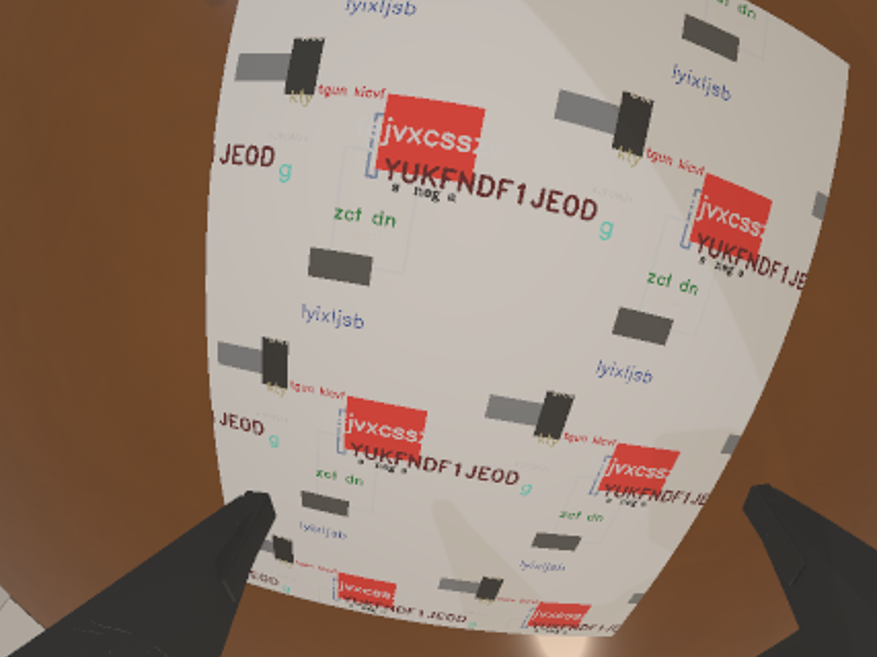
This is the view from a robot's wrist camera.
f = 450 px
Prompt: Closer to the TCP: the sheet of paper @ <498, 257> or point <660, 210>? Tell me briefly.
Response: The nearer one: the sheet of paper @ <498, 257>.

Prompt: What is the projected distance from the fingertips to point <504, 512> along the approach direction in inches? Tell me briefly.
Response: About 2.7 inches, forward only.

